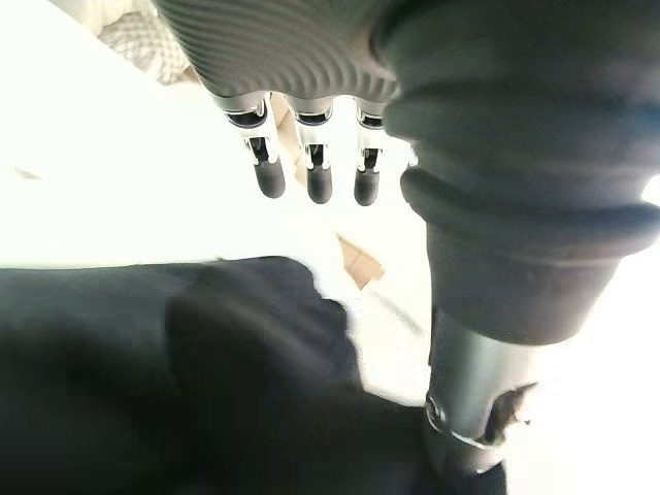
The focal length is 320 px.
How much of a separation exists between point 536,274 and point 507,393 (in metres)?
0.03

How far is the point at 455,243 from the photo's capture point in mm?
62

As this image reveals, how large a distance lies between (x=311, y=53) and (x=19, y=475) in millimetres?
139

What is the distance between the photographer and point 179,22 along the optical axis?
0.208 feet

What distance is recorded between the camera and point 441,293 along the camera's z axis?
2.73 inches

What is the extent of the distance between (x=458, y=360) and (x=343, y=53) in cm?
7.6

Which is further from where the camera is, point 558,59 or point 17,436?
point 17,436

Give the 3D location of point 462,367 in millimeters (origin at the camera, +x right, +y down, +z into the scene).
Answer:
(28, 23, 73)

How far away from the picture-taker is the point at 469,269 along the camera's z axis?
2.45 inches

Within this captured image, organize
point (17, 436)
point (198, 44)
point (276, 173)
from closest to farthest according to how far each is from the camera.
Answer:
point (198, 44), point (17, 436), point (276, 173)

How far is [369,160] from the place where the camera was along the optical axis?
6.01 inches

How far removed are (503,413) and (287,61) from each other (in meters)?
0.10

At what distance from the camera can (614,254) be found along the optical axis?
54 mm

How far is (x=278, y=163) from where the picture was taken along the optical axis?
0.504 ft

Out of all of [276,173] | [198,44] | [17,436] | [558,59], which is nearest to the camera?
[558,59]

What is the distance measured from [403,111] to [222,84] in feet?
0.17

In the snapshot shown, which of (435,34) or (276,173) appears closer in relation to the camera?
(435,34)

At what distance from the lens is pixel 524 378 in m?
0.07

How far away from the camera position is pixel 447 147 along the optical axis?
6.0 cm

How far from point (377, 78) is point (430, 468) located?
104mm

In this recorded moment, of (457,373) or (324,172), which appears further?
(324,172)

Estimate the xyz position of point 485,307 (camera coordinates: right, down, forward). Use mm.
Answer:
(29, 8, 63)

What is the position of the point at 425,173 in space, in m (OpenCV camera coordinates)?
(0.018, -0.019, 0.067)
